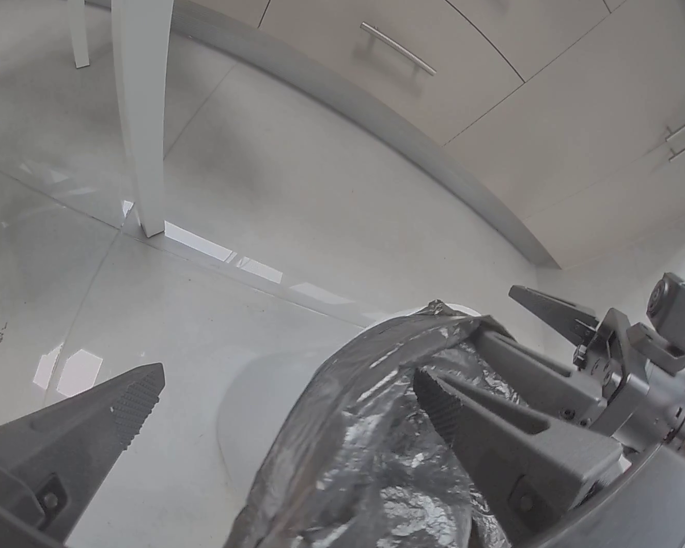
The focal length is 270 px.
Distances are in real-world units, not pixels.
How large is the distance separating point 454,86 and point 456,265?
397 millimetres

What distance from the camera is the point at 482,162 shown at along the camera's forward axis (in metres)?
0.573

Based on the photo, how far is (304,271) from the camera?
1.309 feet

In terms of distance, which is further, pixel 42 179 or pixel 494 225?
pixel 494 225

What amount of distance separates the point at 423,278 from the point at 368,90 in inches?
15.38

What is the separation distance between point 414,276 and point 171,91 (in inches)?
22.74

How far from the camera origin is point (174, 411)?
25.2cm

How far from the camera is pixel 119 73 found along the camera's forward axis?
87 millimetres

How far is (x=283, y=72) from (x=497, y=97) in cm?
44.3

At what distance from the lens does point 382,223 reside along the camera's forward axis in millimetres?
529

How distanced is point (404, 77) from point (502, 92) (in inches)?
7.60

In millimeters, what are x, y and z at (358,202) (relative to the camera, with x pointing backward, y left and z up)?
(-507, -34, 137)

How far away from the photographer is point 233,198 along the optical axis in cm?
35.8

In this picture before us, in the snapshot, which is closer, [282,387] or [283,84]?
[282,387]

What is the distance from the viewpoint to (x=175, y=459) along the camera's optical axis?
23.7 centimetres

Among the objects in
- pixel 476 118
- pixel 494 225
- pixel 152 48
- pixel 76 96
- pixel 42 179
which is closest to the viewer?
pixel 152 48

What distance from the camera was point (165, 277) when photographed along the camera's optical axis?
10.96 inches

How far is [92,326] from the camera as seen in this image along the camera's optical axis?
21.5 centimetres

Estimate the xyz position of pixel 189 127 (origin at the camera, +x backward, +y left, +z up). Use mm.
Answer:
(-339, 237, 233)

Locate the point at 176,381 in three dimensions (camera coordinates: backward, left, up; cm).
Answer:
(-26.1, 18.3, -13.1)

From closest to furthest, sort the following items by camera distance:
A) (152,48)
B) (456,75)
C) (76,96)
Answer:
1. (152,48)
2. (76,96)
3. (456,75)

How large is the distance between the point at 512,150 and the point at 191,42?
0.744 meters

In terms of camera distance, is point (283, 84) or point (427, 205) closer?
point (283, 84)
